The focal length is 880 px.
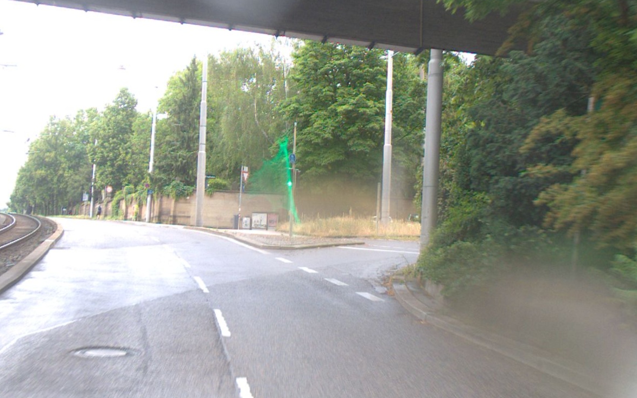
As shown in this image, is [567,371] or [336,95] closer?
[567,371]

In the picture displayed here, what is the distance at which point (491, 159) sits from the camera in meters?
13.7

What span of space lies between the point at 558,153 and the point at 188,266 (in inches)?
473

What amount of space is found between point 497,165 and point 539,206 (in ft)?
3.23

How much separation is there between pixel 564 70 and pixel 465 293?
11.7ft

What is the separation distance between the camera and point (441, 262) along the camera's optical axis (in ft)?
58.3

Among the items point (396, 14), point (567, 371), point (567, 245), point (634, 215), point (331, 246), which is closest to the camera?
point (567, 371)

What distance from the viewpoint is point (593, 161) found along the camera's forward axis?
941 centimetres

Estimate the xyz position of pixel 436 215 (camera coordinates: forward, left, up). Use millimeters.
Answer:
(23328, -3088, -425)

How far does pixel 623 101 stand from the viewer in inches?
389

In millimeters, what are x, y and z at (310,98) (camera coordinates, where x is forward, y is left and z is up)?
(62148, 636, 6755)

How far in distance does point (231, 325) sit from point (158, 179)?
5853 cm

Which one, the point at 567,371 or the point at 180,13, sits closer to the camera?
the point at 567,371

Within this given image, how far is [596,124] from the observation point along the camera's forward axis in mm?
9841

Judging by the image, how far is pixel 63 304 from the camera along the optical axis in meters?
13.4

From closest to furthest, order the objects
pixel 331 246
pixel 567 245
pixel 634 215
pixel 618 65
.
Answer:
1. pixel 634 215
2. pixel 618 65
3. pixel 567 245
4. pixel 331 246

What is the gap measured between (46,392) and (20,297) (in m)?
7.30

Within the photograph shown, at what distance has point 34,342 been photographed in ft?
33.6

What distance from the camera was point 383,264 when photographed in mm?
25024

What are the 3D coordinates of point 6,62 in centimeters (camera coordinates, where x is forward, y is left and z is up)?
(2331, 846, 353)

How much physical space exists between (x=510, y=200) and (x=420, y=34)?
528 cm

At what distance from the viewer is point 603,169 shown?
8.64 meters
